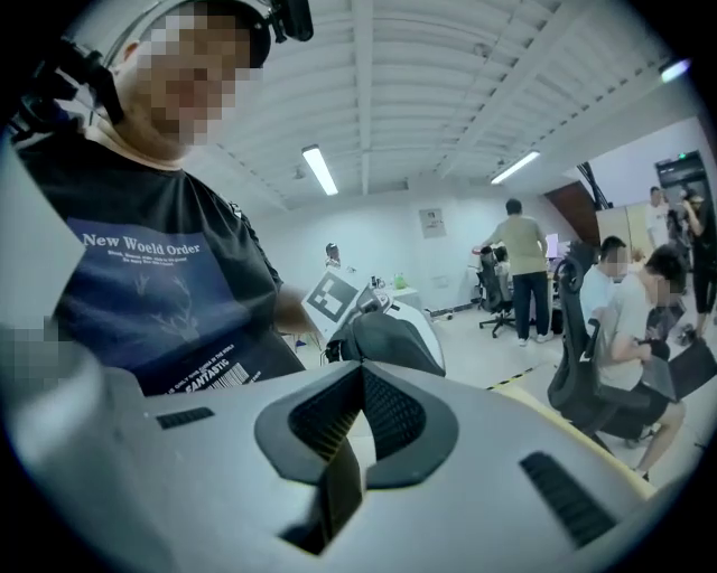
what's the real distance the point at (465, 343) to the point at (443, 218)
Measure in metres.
about 2.44 meters
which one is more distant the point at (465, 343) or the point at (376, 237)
the point at (376, 237)
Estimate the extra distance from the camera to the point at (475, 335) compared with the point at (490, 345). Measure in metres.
about 0.36 meters
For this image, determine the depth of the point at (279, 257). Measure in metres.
about 3.40 meters
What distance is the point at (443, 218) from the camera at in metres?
about 3.18 meters
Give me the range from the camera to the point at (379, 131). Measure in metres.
about 1.81 meters
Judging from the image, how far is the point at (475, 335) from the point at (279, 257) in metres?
about 3.91 meters
